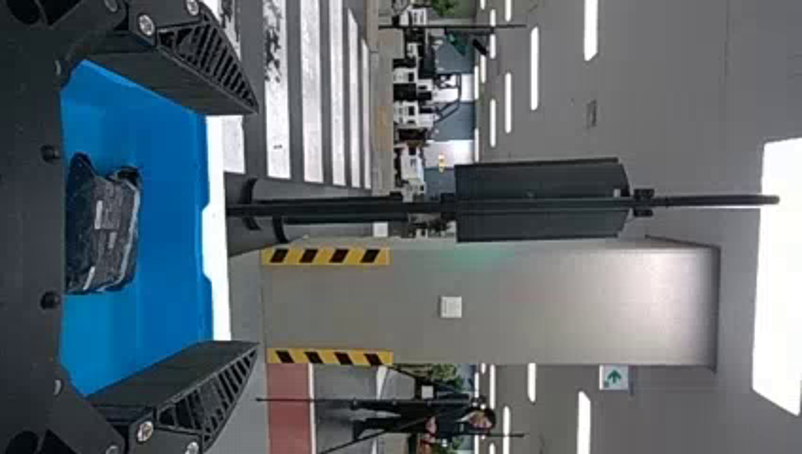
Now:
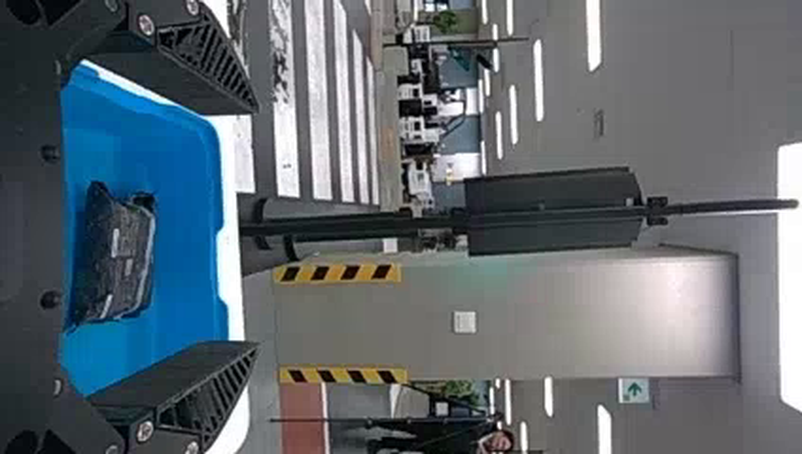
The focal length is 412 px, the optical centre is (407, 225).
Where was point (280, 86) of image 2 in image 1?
[273, 64]
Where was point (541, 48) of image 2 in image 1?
[539, 35]
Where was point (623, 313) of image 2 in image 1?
[606, 302]
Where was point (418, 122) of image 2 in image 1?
[413, 106]
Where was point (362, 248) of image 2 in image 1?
[352, 232]
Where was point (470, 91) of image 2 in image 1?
[465, 77]
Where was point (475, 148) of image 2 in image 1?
[469, 135]
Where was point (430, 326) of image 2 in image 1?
[417, 310]
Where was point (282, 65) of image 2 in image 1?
[275, 43]
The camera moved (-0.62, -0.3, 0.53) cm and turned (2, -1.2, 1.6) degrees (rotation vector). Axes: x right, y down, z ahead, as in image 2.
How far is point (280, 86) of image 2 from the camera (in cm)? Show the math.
Same point in image 1: (273, 64)
Lens distortion: small
With the camera's turn undone = (273, 64) rotated by (-2, 1.2, -1.6) degrees = (280, 85)
Parallax in y = 85 − 86 = -1 px, too small to triangulate
Estimated depth ≈ 280.4 cm
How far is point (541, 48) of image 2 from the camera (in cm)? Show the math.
Same point in image 1: (539, 35)
Lens distortion: small
With the camera's turn undone = (539, 35) rotated by (-2, 1.2, -1.6) degrees = (541, 47)
Parallax in y = 47 − 48 = -1 px, too small to triangulate
Estimated depth ≈ 661.4 cm
